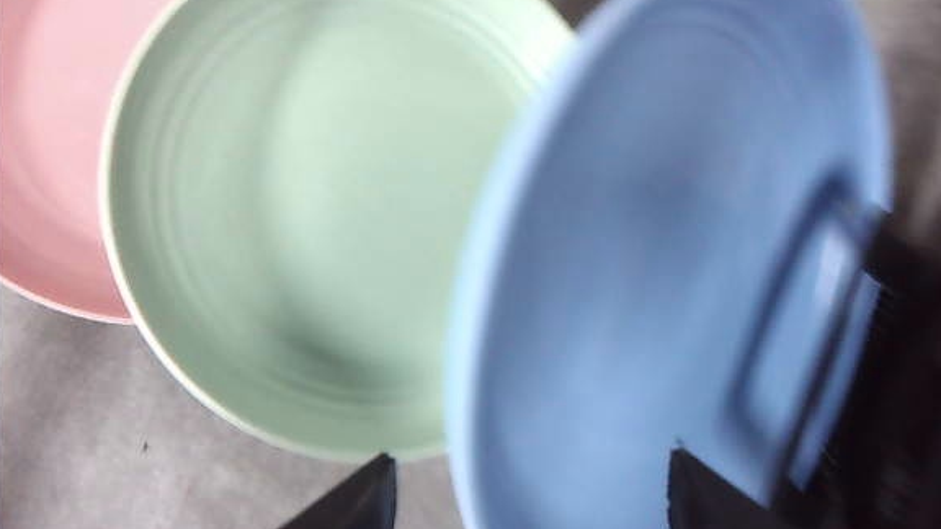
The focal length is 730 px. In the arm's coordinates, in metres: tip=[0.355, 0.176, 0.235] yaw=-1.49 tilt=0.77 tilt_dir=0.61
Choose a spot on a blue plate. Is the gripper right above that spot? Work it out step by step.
Blue plate: pixel (678, 302)
Where the gripper would land: (740, 497)
Gap right in the picture ~ -0.001 m
Gap up in the picture ~ 0.059 m
Picture right, in the arm's axes = (cos(yaw), sin(yaw)) = (cos(-1.49), sin(-1.49)) = (0.081, -0.997)
Picture up, in the arm's axes = (-sin(yaw), cos(yaw)) = (0.997, 0.081)
Move = gap right * picture right + gap up * picture up = -0.001 * (0.081, -0.997) + 0.059 * (0.997, 0.081) = (0.059, 0.006) m
New position = tip + move = (0.355, 0.176) + (0.059, 0.006) = (0.414, 0.182) m
Distance to move = sqrt(0.059**2 + 0.006**2) = 0.059 m
Lined up (within 0.02 m)? 0.059 >= 0.02, so no
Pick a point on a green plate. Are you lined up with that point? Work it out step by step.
Green plate: pixel (303, 190)
Where the gripper would land: (740, 497)
Gap right in the picture ~ -0.146 m
Gap up in the picture ~ 0.117 m
Picture right, in the arm's axes = (cos(yaw), sin(yaw)) = (cos(-1.49), sin(-1.49)) = (0.081, -0.997)
Picture up, in the arm's axes = (-sin(yaw), cos(yaw)) = (0.997, 0.081)
Move = gap right * picture right + gap up * picture up = -0.146 * (0.081, -0.997) + 0.117 * (0.997, 0.081) = (0.105, 0.155) m
New position = tip + move = (0.355, 0.176) + (0.105, 0.155) = (0.460, 0.331) m
Distance to move = sqrt(0.105**2 + 0.155**2) = 0.187 m
Lined up (within 0.02 m)? 0.187 >= 0.02, so no
